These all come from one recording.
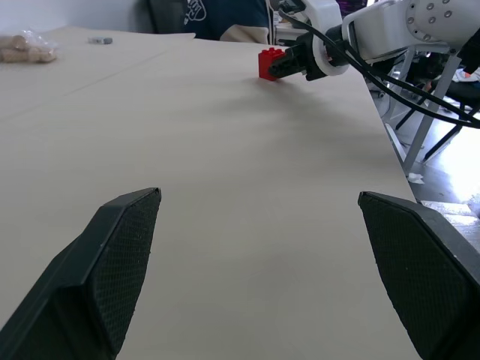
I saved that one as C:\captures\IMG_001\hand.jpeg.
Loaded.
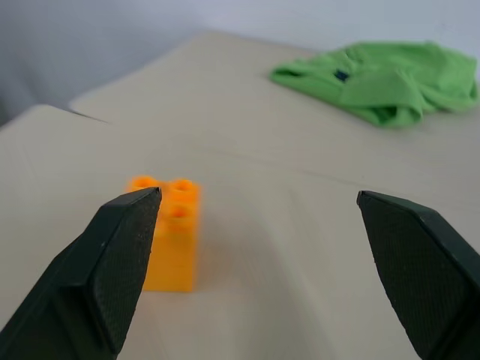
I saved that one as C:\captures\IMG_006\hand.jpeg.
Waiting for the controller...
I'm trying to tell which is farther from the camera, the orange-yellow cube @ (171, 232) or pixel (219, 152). That's pixel (219, 152).
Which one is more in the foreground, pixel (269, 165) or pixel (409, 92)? Pixel (269, 165) is closer.
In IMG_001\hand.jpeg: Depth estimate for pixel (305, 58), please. Depth: 39.0 centimetres.
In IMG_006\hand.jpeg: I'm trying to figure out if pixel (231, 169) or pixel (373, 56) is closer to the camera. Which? Looks like pixel (231, 169).
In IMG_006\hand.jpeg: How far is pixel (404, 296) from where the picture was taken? 7.4 centimetres or so.
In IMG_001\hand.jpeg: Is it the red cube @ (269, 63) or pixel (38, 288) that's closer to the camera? It looks like pixel (38, 288) is nearer.
